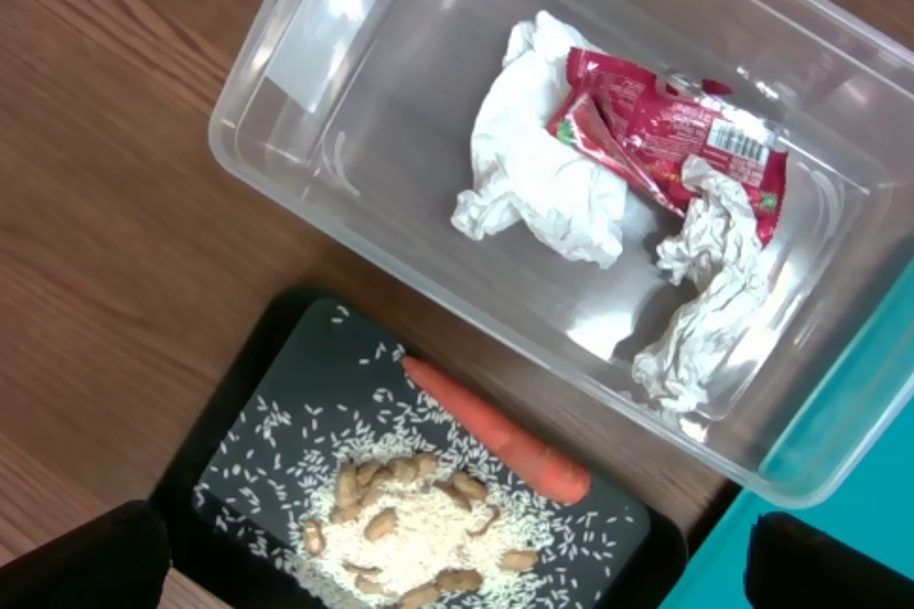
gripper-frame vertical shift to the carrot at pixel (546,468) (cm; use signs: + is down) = 15.4
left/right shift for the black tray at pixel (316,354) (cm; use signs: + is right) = -8.7
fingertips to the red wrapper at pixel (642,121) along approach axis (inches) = 9.9
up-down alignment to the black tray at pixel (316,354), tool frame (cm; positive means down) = 11.1
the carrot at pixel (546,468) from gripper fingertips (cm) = 25.9
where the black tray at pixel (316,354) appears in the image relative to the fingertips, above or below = above
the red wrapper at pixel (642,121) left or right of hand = right
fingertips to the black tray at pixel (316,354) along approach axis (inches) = 10.0
